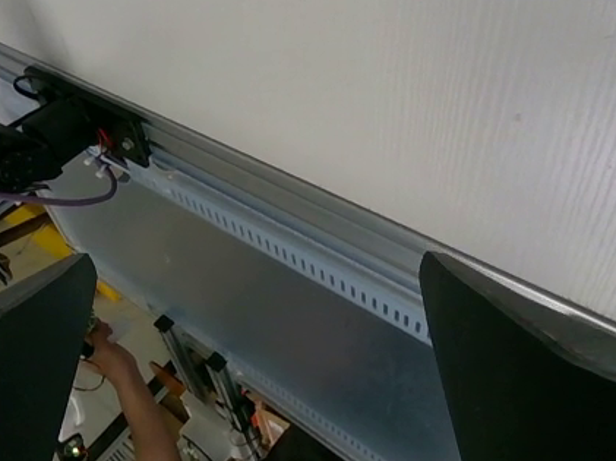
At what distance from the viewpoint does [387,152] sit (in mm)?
378

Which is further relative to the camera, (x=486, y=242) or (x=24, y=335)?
(x=486, y=242)

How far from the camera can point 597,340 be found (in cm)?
9.2

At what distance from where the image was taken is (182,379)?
3.622 feet

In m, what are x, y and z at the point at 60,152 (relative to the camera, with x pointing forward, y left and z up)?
(0.576, 0.260, 0.081)

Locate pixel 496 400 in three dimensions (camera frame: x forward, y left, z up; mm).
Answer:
(108, -34, -31)

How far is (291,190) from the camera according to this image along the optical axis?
472 mm

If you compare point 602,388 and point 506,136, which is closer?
point 602,388

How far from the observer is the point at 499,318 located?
106 mm

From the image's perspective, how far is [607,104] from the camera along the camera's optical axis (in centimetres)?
27.0

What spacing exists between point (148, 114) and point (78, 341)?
1.431 ft

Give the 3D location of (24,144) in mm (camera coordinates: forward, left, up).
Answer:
(535, 279, 85)

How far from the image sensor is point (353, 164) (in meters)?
0.406

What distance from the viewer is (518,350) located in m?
0.098

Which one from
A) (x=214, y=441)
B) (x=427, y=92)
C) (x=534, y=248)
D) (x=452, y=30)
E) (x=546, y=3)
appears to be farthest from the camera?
(x=214, y=441)

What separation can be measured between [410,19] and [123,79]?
0.323 metres

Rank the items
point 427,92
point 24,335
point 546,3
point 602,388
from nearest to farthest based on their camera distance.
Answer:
point 602,388, point 24,335, point 546,3, point 427,92

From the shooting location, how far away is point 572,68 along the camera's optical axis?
0.267m

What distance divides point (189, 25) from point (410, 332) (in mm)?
312

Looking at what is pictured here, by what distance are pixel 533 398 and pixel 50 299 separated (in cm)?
9.3

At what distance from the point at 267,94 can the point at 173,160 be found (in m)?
0.192

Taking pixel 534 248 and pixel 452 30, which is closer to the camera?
pixel 452 30

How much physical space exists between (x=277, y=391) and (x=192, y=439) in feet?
1.209
